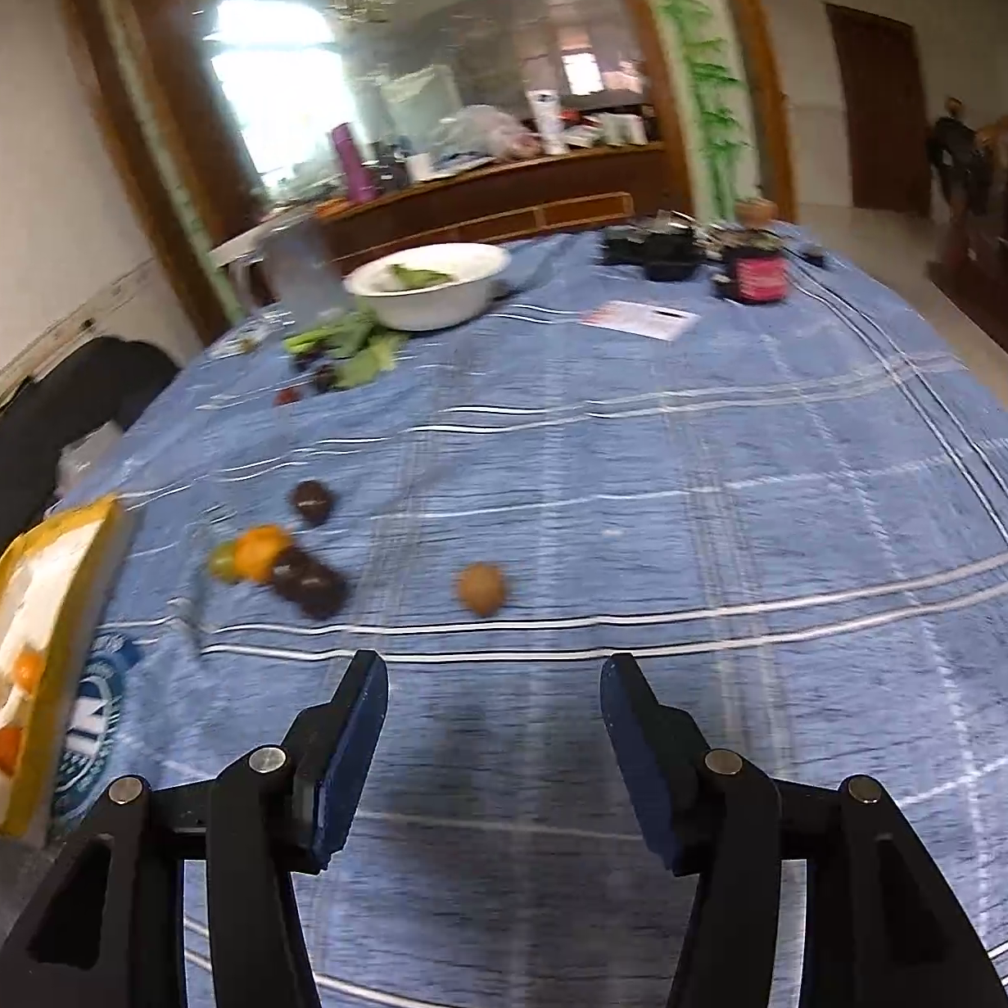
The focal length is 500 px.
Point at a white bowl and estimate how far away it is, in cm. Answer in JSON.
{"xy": [455, 293], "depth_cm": 39.8}
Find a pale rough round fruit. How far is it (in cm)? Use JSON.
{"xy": [482, 589], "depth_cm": 19.8}
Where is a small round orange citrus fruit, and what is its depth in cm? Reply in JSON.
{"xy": [259, 544], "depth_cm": 24.6}
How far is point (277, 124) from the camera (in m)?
1.019
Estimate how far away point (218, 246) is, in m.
1.118
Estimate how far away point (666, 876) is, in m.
0.117
